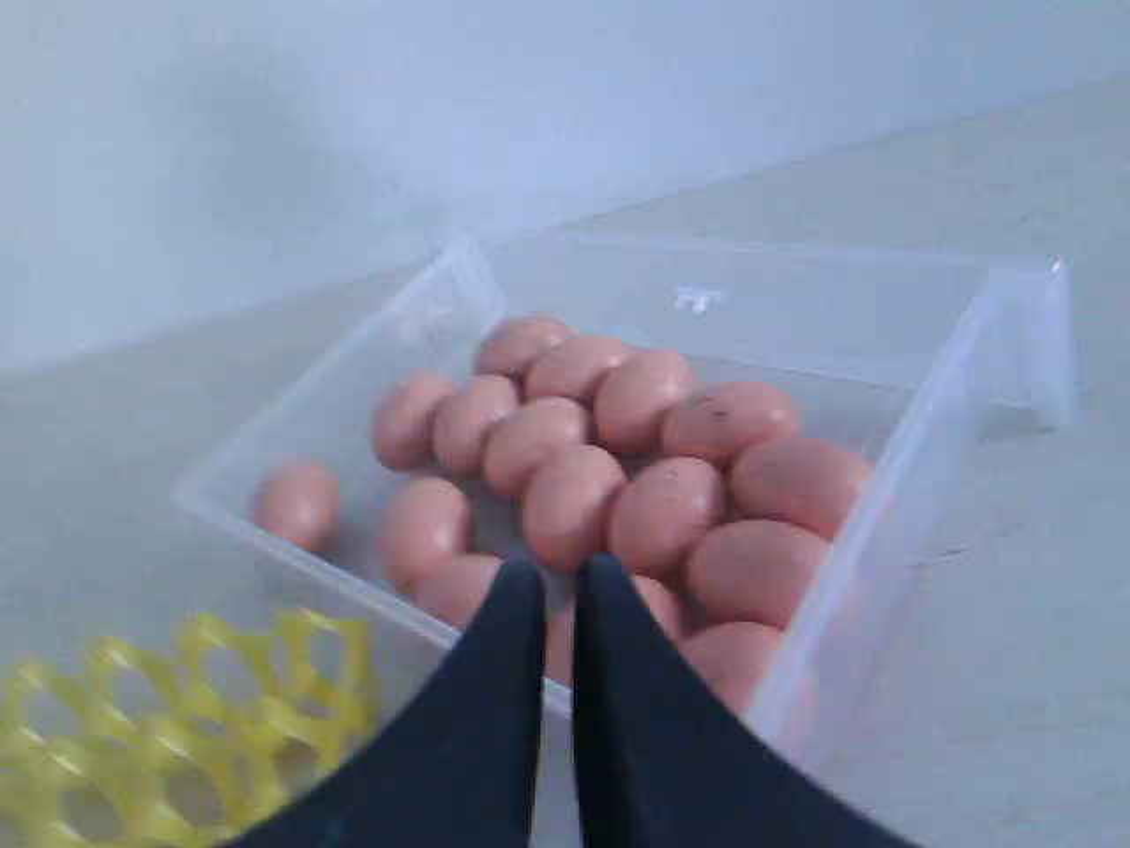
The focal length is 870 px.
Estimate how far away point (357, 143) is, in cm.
67.4
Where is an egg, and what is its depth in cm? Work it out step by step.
Location: (574, 504)
Edges: (546, 561), (590, 446)
Apparent size = sqrt((590 - 546)^2 + (561 - 446)^2) = 123 px
True size: about 5.4 cm
Distance = focal length * true size / apparent size = 870 * 5.4 / 123 = 38.2 cm
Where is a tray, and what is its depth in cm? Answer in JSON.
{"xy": [179, 716], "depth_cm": 35.2}
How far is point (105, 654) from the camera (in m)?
0.388
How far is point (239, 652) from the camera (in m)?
0.380
